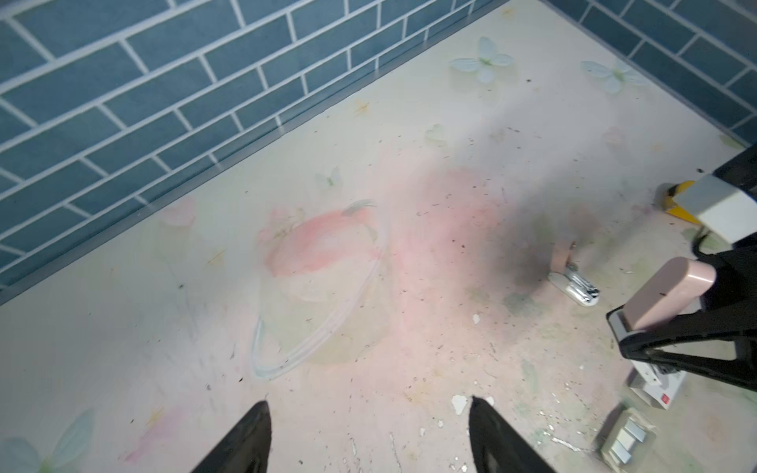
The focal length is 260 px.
which way to nudge the arm for the white cardboard tray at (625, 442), left or right Answer: Right.
Is the gripper to the left of the stapler in the image? Answer: Yes.
What lateral correction lines the TCP up with the white sleeve? Answer: Right: 35.0 centimetres.
Before grasping, in my camera's picture, do I need to go up or down to point straight at the white cardboard tray? Answer: Down.
Forward gap along the approach axis between gripper tips and the stapler? Answer: 9.6 centimetres.
Please tell me the depth of the white cardboard tray as seen from the camera. Answer: 30.8 centimetres.
